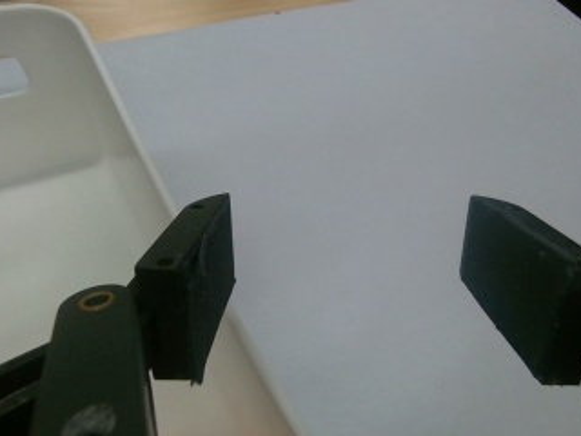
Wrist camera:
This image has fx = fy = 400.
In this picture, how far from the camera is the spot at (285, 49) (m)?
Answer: 0.361 m or so.
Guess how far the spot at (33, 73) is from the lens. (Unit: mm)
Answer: 203 mm, roughly.
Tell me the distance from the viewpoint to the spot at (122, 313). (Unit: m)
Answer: 0.069 m or so.
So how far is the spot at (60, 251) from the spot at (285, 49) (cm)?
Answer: About 25.2 cm.
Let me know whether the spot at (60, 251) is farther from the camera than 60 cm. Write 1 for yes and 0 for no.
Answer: 0
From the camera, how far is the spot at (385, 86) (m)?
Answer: Estimated at 0.356 m.
